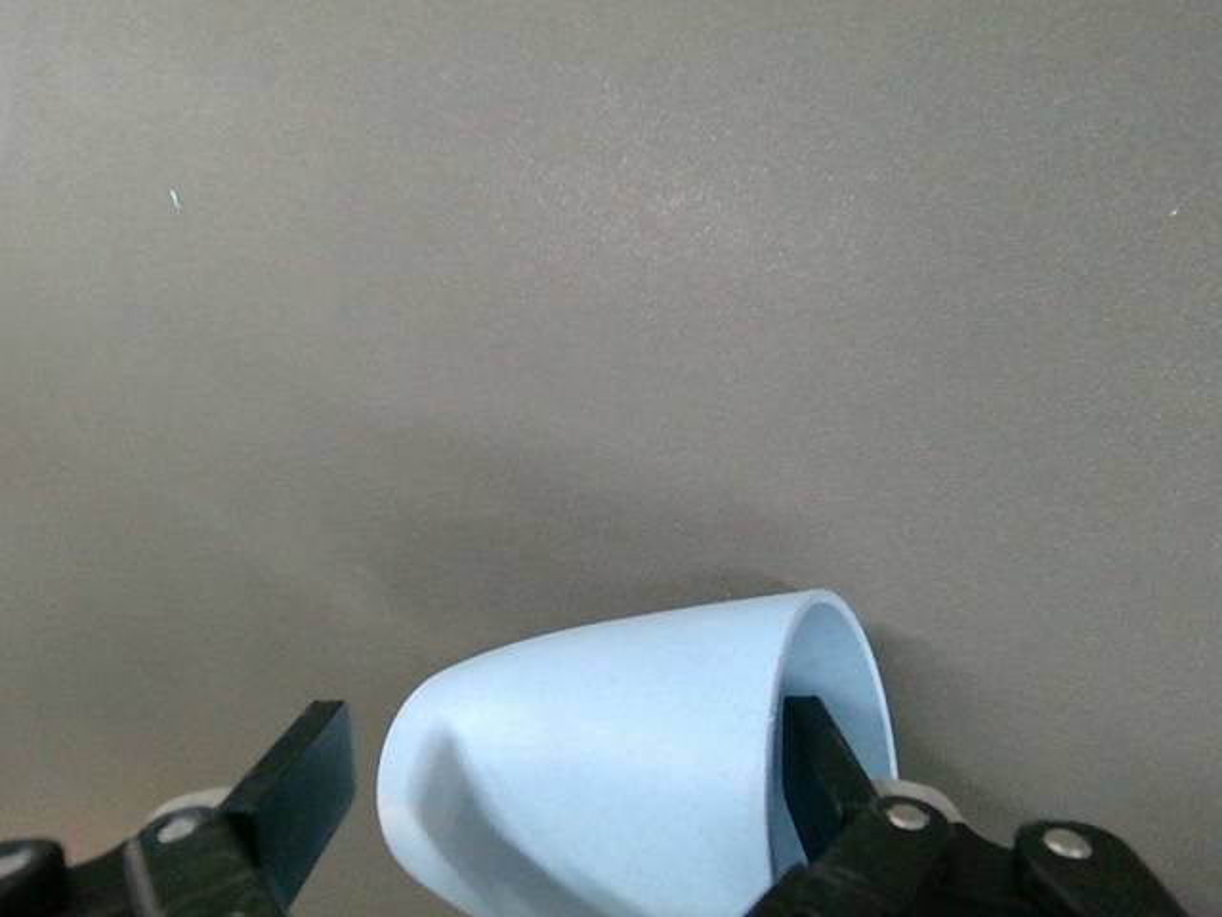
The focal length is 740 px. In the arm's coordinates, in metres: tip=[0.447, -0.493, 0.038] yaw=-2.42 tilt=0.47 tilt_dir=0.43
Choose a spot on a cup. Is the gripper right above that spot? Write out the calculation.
Cup: pixel (611, 765)
Going straight down, the gripper lands at: (570, 746)
Gap right in the picture: about 0.023 m
Gap up in the picture: about 0.008 m, ignoring height (the point only appears below the landing spot because of the viewpoint)
Picture right, in the arm's axes = (cos(yaw), sin(yaw)) = (cos(-2.42), sin(-2.42)) = (-0.751, -0.661)
Picture up, in the arm's axes = (-sin(yaw), cos(yaw)) = (0.661, -0.751)
Move = gap right * picture right + gap up * picture up = 0.023 * (-0.751, -0.661) + 0.008 * (0.661, -0.751) = (-0.012, -0.021) m
Target = tip + move = (0.447, -0.493) + (-0.012, -0.021) = (0.435, -0.514) m
Distance to move = sqrt((-0.012)^2 + (-0.021)^2) = 0.024 m
Lined up (within 0.02 m)? 0.024 >= 0.02, so no
